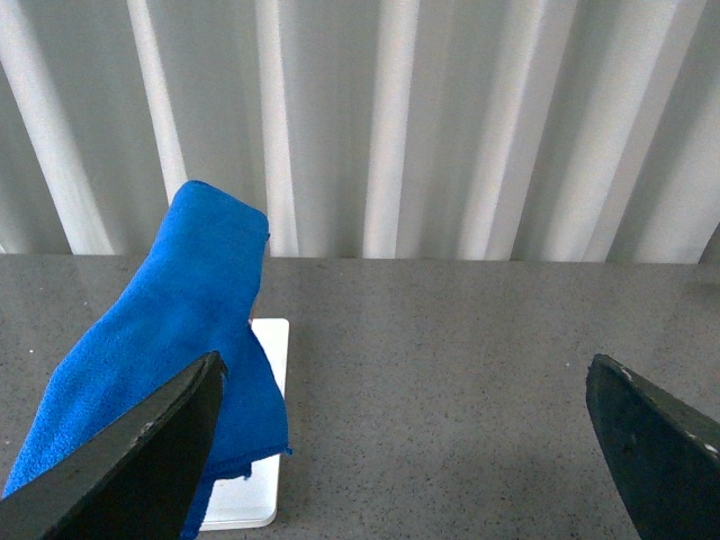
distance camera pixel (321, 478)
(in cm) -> 37.9
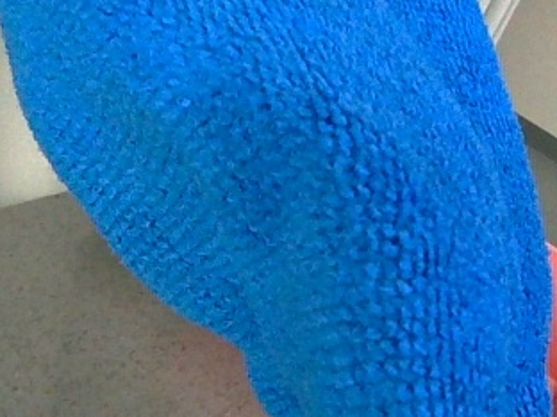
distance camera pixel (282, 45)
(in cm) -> 9.7
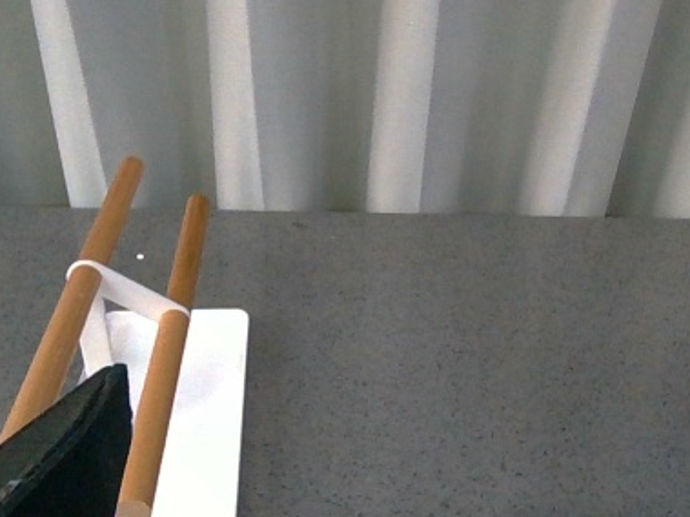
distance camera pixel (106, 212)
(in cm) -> 40.9
